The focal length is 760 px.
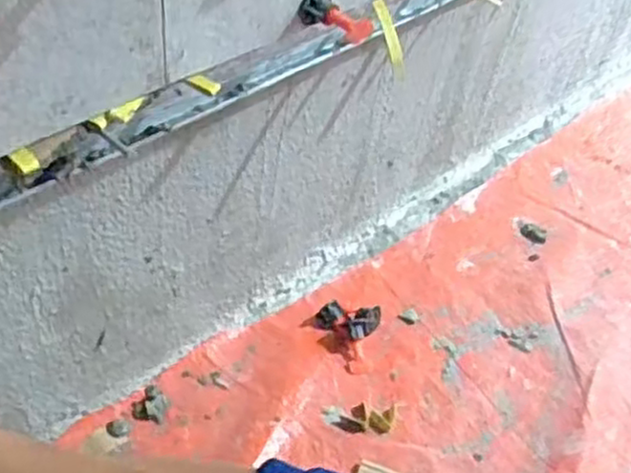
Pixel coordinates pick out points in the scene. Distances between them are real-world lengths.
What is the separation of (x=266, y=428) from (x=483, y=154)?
1.836 ft

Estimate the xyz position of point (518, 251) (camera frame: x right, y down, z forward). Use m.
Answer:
(0.268, 0.019, 1.013)

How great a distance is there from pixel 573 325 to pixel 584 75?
532 mm

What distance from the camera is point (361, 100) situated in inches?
31.71

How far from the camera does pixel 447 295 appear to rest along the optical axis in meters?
0.94

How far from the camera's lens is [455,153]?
3.516ft

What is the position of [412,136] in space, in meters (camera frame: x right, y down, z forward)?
(0.120, -0.125, 0.939)

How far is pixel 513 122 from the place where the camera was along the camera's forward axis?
1.16 meters

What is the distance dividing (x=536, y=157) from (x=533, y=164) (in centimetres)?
2.8

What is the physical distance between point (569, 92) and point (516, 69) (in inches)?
9.65

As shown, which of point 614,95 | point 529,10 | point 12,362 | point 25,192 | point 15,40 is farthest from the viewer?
point 614,95

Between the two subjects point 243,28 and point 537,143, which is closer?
point 243,28

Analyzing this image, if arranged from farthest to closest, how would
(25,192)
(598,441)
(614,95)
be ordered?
(614,95) → (598,441) → (25,192)

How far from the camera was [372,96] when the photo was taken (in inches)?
32.08

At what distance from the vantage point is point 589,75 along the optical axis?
4.237 feet

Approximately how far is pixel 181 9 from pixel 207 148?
6.56 inches

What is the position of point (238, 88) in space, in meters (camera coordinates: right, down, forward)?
(-0.066, -0.126, 0.634)

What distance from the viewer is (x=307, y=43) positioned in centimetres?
67.0

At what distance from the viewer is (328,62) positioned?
0.71m

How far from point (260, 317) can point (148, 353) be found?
0.15 metres

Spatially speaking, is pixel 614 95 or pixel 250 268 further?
pixel 614 95

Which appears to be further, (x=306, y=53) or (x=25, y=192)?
(x=306, y=53)

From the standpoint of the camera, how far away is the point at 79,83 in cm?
48.6
